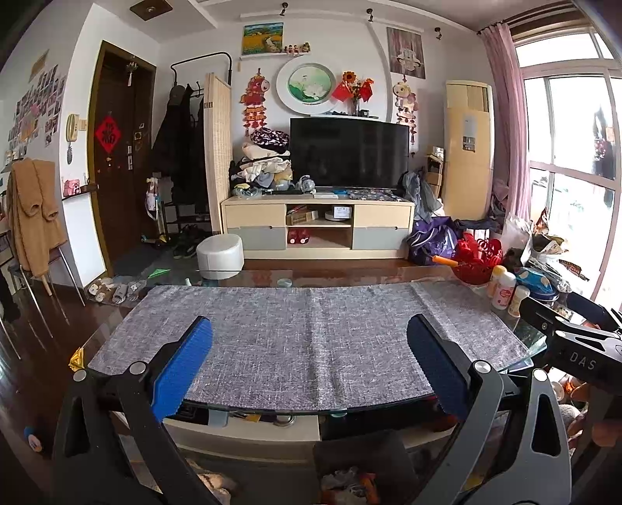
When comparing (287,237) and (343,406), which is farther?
(287,237)

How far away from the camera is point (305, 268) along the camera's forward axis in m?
1.747

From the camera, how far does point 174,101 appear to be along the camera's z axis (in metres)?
1.664

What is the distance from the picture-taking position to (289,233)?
1914 mm

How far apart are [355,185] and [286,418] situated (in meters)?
1.936

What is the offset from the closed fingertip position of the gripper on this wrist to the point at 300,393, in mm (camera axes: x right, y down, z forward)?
(-19, 206, 218)

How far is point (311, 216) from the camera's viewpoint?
1.887m

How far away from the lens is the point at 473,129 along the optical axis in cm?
153.4

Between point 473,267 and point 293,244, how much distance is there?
1422 millimetres

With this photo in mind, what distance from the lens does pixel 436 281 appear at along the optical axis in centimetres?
70.5

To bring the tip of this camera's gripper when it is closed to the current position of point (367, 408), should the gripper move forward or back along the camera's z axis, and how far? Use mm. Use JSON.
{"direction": "forward", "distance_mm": 190}

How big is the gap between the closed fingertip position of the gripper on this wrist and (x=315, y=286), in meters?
0.571

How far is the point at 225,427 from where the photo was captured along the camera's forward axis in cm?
39.6

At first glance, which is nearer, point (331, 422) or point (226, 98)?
point (331, 422)

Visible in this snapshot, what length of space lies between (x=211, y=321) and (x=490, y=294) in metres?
0.802

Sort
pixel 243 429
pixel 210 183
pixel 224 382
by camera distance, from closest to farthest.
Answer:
1. pixel 224 382
2. pixel 243 429
3. pixel 210 183

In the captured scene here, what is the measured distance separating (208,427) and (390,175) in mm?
2198

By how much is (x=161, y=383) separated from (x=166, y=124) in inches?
97.10

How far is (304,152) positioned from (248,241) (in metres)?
0.900

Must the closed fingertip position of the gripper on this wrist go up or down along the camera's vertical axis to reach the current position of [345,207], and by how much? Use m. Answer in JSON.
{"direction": "up", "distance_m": 0.353}

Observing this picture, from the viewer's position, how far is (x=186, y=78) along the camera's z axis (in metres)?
1.698

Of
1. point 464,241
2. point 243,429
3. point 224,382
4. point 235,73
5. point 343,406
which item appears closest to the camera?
point 343,406

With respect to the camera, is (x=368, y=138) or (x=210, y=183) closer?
(x=210, y=183)

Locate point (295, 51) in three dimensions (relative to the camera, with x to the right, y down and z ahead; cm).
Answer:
(-15.8, -189.3, 169.4)

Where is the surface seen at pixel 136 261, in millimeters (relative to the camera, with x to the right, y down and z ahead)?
(-1614, 103, 1767)

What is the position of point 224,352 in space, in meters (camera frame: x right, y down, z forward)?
(-0.179, 0.209, 0.433)

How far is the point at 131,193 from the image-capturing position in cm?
195.5
